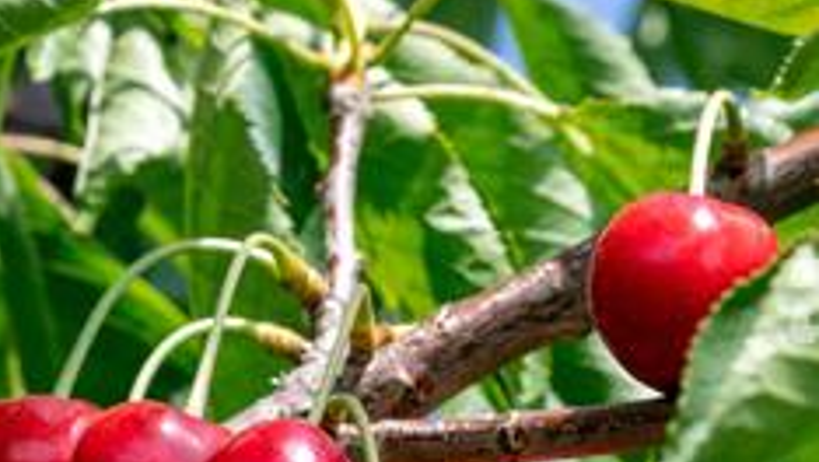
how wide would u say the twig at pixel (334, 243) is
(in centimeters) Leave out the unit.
0.4

